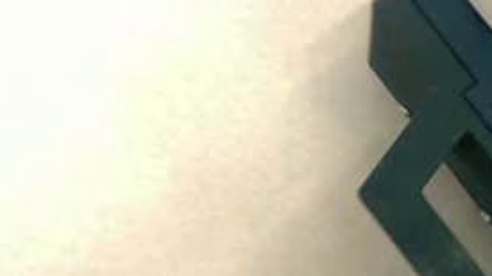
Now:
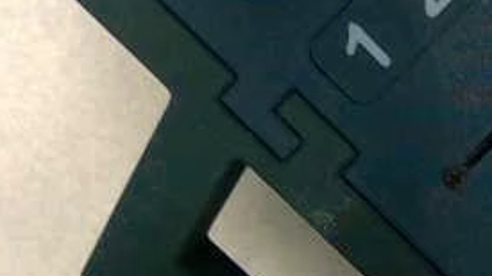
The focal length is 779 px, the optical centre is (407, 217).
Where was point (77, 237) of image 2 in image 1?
[276, 218]
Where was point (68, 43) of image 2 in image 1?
[297, 80]
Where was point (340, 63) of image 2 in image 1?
out of view
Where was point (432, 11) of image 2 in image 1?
out of view
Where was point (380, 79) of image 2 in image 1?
out of view
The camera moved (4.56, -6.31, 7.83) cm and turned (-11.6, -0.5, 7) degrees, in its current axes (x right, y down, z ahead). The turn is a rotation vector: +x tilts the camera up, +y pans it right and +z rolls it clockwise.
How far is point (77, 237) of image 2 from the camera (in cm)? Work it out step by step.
Match in image 1: (276, 218)
Lens distortion: small
Without the rotation = (276, 218) rotated by (11.6, 0.5, -7) degrees = (272, 75)
Disparity in x = 272 - 77 = 195 px
Pixels from centre = 272 - 407 = -135 px
Depth = (focal length * move right - pixels from centre * move ahead) / disparity = (779 * 4.56 - (-135) * 7.83) / 195 = (3552.24 - (-1057.05)) / 195 = 4609.29 / 195 = 23.6 cm
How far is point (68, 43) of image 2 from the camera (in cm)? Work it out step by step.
Match in image 1: (297, 80)
Lens distortion: small
Without the rotation = (297, 80) rotated by (11.6, 0.5, -7) degrees = (271, -75)
Disparity in x = 271 - 68 = 203 px
Pixels from centre = 271 - 407 = -136 px
Depth = (focal length * move right - pixels from centre * move ahead) / disparity = (779 * 4.56 - (-136) * 7.83) / 203 = (3552.24 - (-1064.88)) / 203 = 4617.12 / 203 = 22.7 cm
